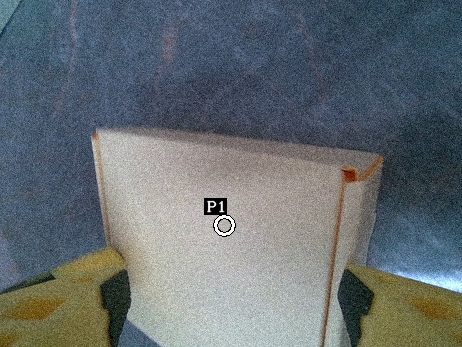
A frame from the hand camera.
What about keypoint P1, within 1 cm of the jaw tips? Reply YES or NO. NO
